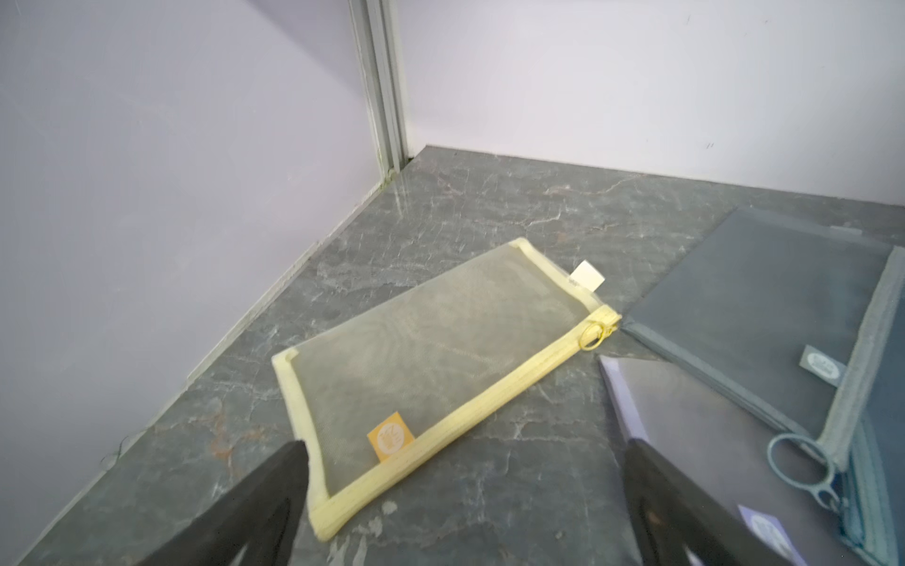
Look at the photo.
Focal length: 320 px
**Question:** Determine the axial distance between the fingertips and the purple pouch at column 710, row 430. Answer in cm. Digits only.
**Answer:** 6.3

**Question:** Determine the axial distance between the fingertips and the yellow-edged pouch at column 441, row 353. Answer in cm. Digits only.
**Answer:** 11.5

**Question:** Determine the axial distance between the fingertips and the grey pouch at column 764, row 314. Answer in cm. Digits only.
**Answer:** 13.8

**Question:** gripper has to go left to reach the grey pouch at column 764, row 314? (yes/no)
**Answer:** no

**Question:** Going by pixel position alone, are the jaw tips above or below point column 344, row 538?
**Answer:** above

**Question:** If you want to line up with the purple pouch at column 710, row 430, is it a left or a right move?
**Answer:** right

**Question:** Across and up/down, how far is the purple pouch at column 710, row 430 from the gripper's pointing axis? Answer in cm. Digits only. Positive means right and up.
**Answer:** [14.5, -6.6]

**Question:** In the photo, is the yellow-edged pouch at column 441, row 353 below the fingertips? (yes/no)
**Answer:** no

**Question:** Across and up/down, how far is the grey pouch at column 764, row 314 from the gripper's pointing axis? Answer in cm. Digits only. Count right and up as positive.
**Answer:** [23.0, -4.1]

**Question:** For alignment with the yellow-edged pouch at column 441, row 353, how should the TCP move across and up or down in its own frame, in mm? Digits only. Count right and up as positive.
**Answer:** [-10, -56]

